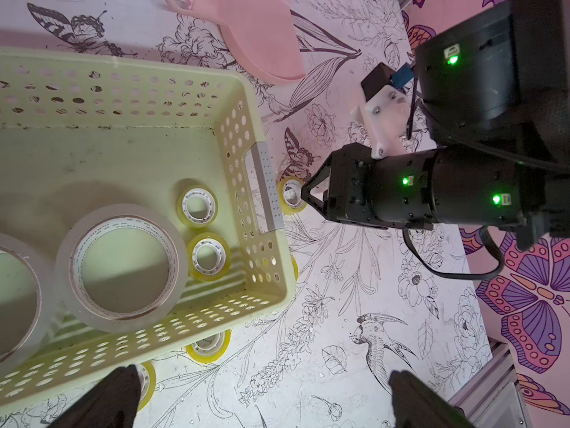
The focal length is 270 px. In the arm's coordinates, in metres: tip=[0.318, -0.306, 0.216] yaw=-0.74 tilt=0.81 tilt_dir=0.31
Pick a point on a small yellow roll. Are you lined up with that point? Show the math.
Small yellow roll: pixel (206, 241)
Where the gripper would land if it went straight down: (190, 336)
Gap right in the picture ~ 0.028 m
Gap up in the picture ~ 0.081 m
Picture right, in the arm's axes = (cos(yaw), sin(yaw)) = (cos(-0.74), sin(-0.74)) = (0.738, -0.674)
Picture up, in the arm's axes = (-sin(yaw), cos(yaw)) = (0.674, 0.738)
Move = gap right * picture right + gap up * picture up = 0.028 * (0.738, -0.674) + 0.081 * (0.674, 0.738) = (0.075, 0.041) m
New position = tip + move = (0.318, -0.306) + (0.075, 0.041) = (0.393, -0.265) m
Length of the move = sqrt(0.075**2 + 0.041**2) = 0.085 m
Lined up (within 0.02 m)? 0.085 >= 0.02, so no
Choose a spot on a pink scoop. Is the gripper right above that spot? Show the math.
Pink scoop: pixel (256, 27)
Where the gripper would land if it went straight down: (190, 336)
Gap right in the picture ~ 0.085 m
Gap up in the picture ~ 0.368 m
Picture right, in the arm's axes = (cos(yaw), sin(yaw)) = (cos(-0.74), sin(-0.74)) = (0.738, -0.674)
Picture up, in the arm's axes = (-sin(yaw), cos(yaw)) = (0.674, 0.738)
Move = gap right * picture right + gap up * picture up = 0.085 * (0.738, -0.674) + 0.368 * (0.674, 0.738) = (0.311, 0.214) m
New position = tip + move = (0.318, -0.306) + (0.311, 0.214) = (0.629, -0.092) m
Length of the move = sqrt(0.311**2 + 0.214**2) = 0.378 m
Lined up (within 0.02 m)? 0.378 >= 0.02, so no
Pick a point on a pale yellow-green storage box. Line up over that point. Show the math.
Pale yellow-green storage box: pixel (35, 137)
Where the gripper would land if it went straight down: (190, 336)
Gap right in the picture ~ -0.130 m
Gap up in the picture ~ 0.159 m
Picture right, in the arm's axes = (cos(yaw), sin(yaw)) = (cos(-0.74), sin(-0.74)) = (0.738, -0.674)
Picture up, in the arm's axes = (-sin(yaw), cos(yaw)) = (0.674, 0.738)
Move = gap right * picture right + gap up * picture up = -0.130 * (0.738, -0.674) + 0.159 * (0.674, 0.738) = (0.011, 0.205) m
New position = tip + move = (0.318, -0.306) + (0.011, 0.205) = (0.329, -0.101) m
Length of the move = sqrt(0.011**2 + 0.205**2) = 0.205 m
Lined up before the move (within 0.02 m)? 0.205 >= 0.02, so no
